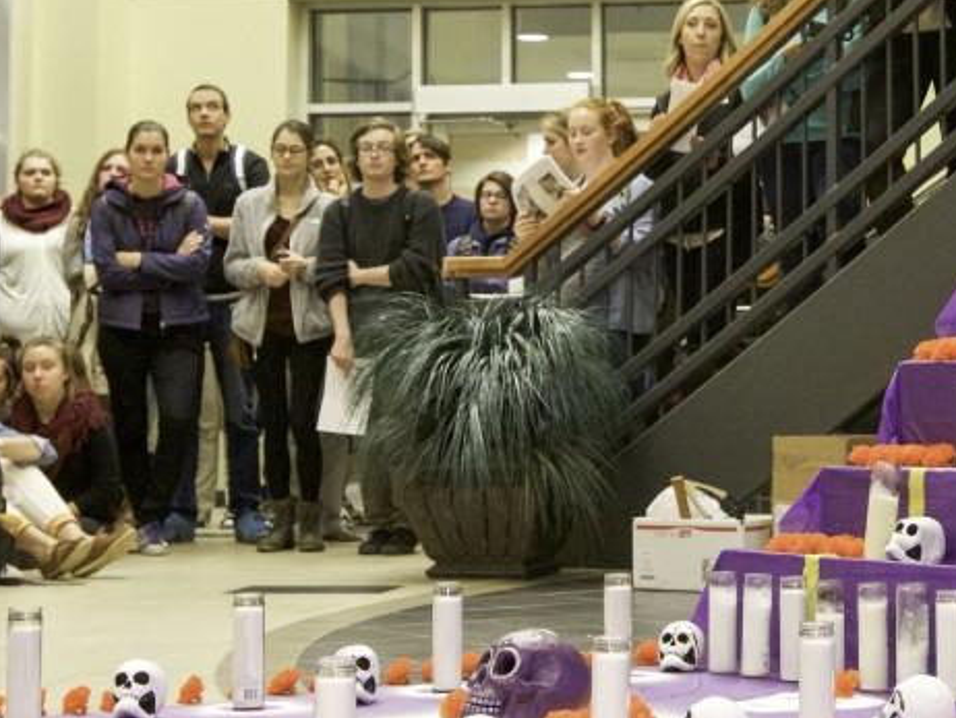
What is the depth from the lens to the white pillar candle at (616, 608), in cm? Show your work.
Edge pixels: (618, 571), (618, 643)
Real size across the view: about 14.5 cm
Size in the image = 643 - 571 = 72 px
Focal length: about 2370 px
Distance = focal length * real size / size in the image = 2370 * 14.5 / 72 = 477.3 cm
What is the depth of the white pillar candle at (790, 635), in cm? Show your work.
Edge pixels: (793, 575), (790, 681)
Real size across the view: about 22.6 cm
Size in the image = sqrt((793 - 790)^2 + (681 - 575)^2) = 106 px
Distance = focal length * real size / size in the image = 2370 * 22.6 / 106 = 505.3 cm
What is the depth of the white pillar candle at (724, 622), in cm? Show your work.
Edge pixels: (722, 571), (721, 674)
Real size across the view: about 22.4 cm
Size in the image = sqrt((722 - 721)^2 + (674 - 571)^2) = 103 px
Distance = focal length * real size / size in the image = 2370 * 22.4 / 103 = 515.4 cm
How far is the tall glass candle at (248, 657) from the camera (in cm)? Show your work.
Edge pixels: (248, 592), (247, 710)
Real size across the view: about 22.9 cm
Size in the image = sqrt((248 - 247)^2 + (710 - 592)^2) = 118 px
Distance = focal length * real size / size in the image = 2370 * 22.9 / 118 = 459.9 cm
